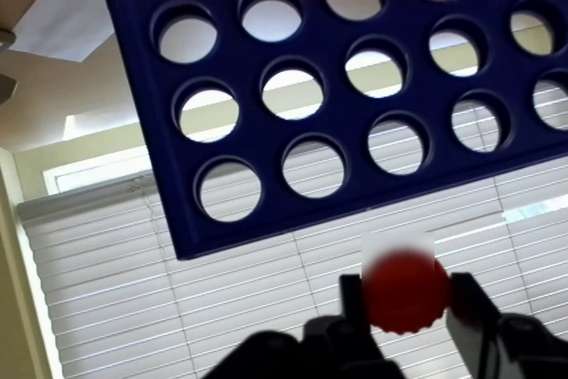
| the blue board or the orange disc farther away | blue board |
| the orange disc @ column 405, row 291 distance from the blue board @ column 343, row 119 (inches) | 3.0 |
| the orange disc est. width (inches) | 1.1 |
